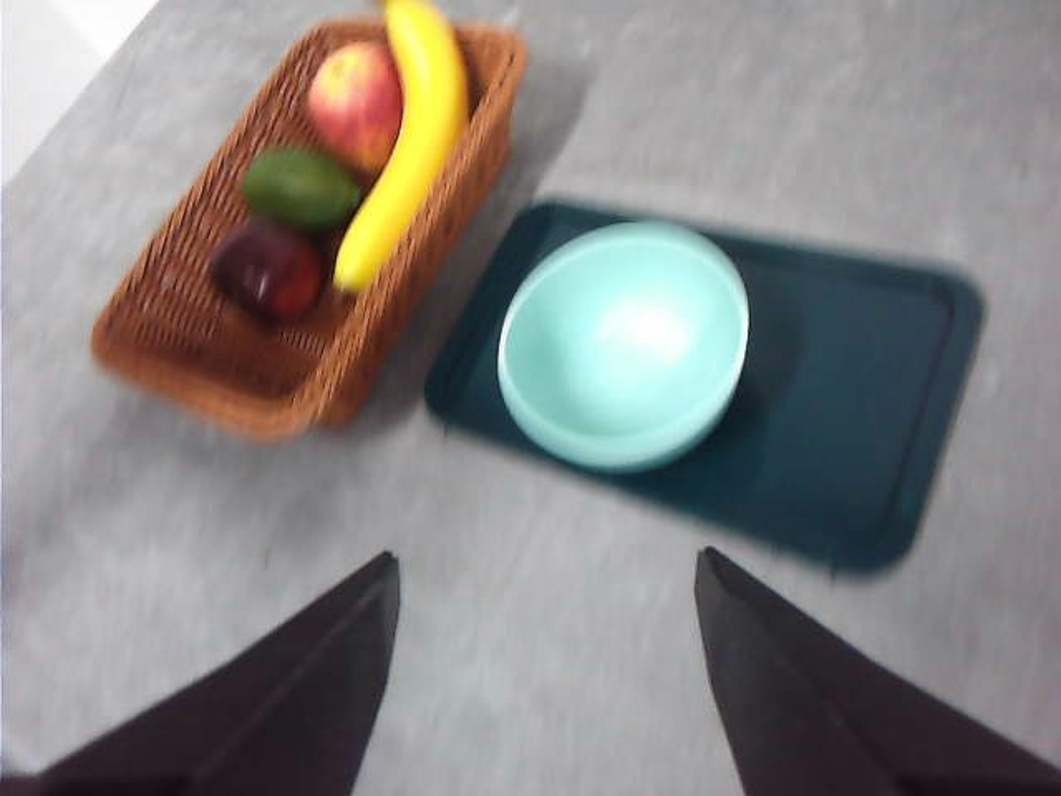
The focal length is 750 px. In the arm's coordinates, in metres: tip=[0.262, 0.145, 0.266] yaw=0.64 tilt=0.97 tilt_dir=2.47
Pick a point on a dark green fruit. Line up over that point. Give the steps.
Dark green fruit: pixel (302, 186)
Going straight down, the gripper lands at: (740, 750)
Gap right in the image ≈ -0.219 m
Gap up in the image ≈ 0.322 m
Image right, in the arm's axes = (cos(yaw), sin(yaw)) = (cos(0.64), sin(0.64)) = (0.802, 0.597)
Image up, in the arm's axes = (-sin(yaw), cos(yaw)) = (-0.597, 0.802)
Move = gap right × image right + gap up × image up = -0.219 × (0.802, 0.597) + 0.322 × (-0.597, 0.802) = (-0.368, 0.128) m
Target = tip + move = (0.262, 0.145) + (-0.368, 0.128) = (-0.106, 0.273) m
Distance to move = √((-0.368)² + 0.128²) = 0.390 m
Lined up before the move (within 0.02 m)? 0.390 ≥ 0.02, so no
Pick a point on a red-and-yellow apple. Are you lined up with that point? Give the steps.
Red-and-yellow apple: pixel (357, 103)
Going straight down, the gripper lands at: (740, 750)
Gap right in the image ≈ -0.178 m
Gap up in the image ≈ 0.370 m
Image right, in the arm's axes = (cos(yaw), sin(yaw)) = (cos(0.64), sin(0.64)) = (0.802, 0.597)
Image up, in the arm's axes = (-sin(yaw), cos(yaw)) = (-0.597, 0.802)
Move = gap right × image right + gap up × image up = -0.178 × (0.802, 0.597) + 0.370 × (-0.597, 0.802) = (-0.364, 0.190) m
Target = tip + move = (0.262, 0.145) + (-0.364, 0.190) = (-0.102, 0.335) m
Distance to move = √((-0.364)² + 0.190²) = 0.411 m
Lined up (within 0.02 m)? 0.411 ≥ 0.02, so no
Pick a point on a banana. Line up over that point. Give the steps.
Banana: pixel (406, 140)
Going straight down, the gripper lands at: (740, 750)
Gap right in the image ≈ -0.150 m
Gap up in the image ≈ 0.345 m
Image right, in the arm's axes = (cos(yaw), sin(yaw)) = (cos(0.64), sin(0.64)) = (0.802, 0.597)
Image up, in the arm's axes = (-sin(yaw), cos(yaw)) = (-0.597, 0.802)
Move = gap right × image right + gap up × image up = -0.150 × (0.802, 0.597) + 0.345 × (-0.597, 0.802) = (-0.326, 0.187) m
Target = tip + move = (0.262, 0.145) + (-0.326, 0.187) = (-0.064, 0.332) m
Distance to move = √((-0.326)² + 0.187²) = 0.376 m
Lined up before the move (within 0.02 m)? 0.376 ≥ 0.02, so no
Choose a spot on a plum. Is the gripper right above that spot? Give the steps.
Plum: pixel (274, 271)
Going straight down, the gripper lands at: (740, 750)
Gap right in the image ≈ -0.235 m
Gap up in the image ≈ 0.264 m
Image right, in the arm's axes = (cos(yaw), sin(yaw)) = (cos(0.64), sin(0.64)) = (0.802, 0.597)
Image up, in the arm's axes = (-sin(yaw), cos(yaw)) = (-0.597, 0.802)
Move = gap right × image right + gap up × image up = -0.235 × (0.802, 0.597) + 0.264 × (-0.597, 0.802) = (-0.346, 0.071) m
Target = tip + move = (0.262, 0.145) + (-0.346, 0.071) = (-0.084, 0.216) m
Distance to move = √((-0.346)² + 0.071²) = 0.353 m
Lined up (within 0.02 m)? 0.353 ≥ 0.02, so no
